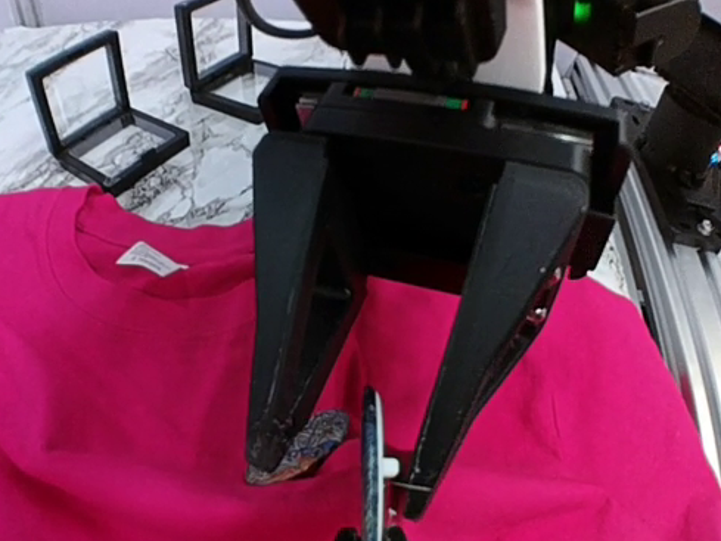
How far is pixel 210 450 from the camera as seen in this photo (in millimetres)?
181

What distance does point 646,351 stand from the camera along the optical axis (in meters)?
0.226

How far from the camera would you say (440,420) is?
9.7cm

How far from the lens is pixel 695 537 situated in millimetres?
154

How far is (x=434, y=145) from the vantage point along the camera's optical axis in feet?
0.362

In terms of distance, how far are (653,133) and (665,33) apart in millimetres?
212

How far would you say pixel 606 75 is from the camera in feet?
1.581

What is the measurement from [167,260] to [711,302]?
0.323 meters

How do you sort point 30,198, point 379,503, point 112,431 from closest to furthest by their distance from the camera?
point 379,503 → point 112,431 → point 30,198

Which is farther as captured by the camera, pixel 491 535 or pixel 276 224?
pixel 491 535

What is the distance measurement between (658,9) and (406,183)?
0.428ft

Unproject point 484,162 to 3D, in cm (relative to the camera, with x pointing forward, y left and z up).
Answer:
(10.9, -2.8, 2.4)

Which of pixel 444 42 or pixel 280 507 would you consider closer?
pixel 444 42

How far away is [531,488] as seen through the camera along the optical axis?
0.152 meters

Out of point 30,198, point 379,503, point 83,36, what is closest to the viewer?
point 379,503

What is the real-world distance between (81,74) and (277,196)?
40.5cm

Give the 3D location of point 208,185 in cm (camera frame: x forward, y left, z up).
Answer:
(29.2, 9.2, 5.2)

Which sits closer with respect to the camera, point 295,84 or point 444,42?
point 444,42

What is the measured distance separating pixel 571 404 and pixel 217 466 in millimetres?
150

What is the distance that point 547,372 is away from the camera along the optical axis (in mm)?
211

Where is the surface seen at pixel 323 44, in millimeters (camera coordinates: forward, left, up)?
(432, 34, 208)

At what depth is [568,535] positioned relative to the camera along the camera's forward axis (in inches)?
5.44
